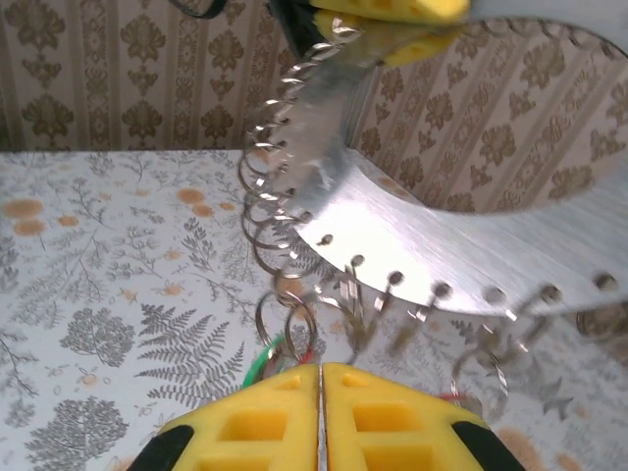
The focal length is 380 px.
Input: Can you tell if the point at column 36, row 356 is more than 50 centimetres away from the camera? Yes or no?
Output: no
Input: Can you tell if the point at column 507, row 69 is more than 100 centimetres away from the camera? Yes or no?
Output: no
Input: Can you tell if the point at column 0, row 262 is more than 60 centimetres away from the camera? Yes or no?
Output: no
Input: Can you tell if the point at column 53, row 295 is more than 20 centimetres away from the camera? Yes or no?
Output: yes
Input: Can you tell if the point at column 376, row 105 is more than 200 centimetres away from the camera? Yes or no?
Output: no
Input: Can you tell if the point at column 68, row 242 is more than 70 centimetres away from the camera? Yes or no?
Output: no
